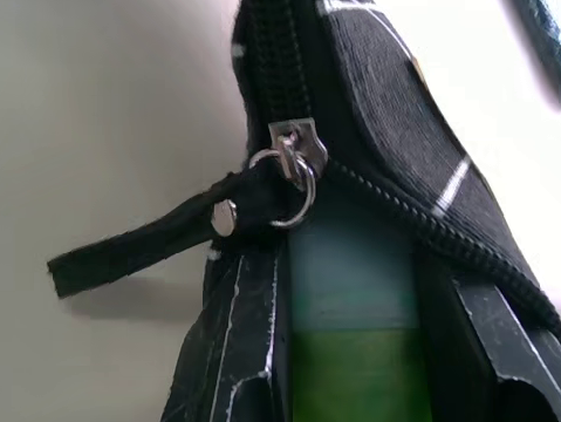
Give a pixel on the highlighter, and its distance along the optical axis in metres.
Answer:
[349,314], 0.079 metres

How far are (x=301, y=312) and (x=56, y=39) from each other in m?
0.109

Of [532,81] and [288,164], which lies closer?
[288,164]

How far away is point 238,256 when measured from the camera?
0.078 m

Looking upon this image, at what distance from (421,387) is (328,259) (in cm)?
2.6

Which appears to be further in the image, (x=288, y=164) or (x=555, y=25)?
(x=555, y=25)

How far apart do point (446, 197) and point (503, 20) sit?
38.5 centimetres

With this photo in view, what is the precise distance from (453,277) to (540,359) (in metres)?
0.017

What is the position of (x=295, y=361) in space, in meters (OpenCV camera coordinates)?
(0.003, 0.026, 0.079)

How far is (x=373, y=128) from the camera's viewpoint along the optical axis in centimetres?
7.8

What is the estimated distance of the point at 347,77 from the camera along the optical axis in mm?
78

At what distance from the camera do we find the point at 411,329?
0.079 meters

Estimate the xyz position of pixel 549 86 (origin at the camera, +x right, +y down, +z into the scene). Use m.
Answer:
(0.258, -0.119, 0.420)

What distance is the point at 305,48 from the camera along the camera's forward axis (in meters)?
0.077

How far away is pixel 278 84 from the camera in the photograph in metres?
0.077

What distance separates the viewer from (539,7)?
0.383 meters

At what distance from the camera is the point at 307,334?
80mm
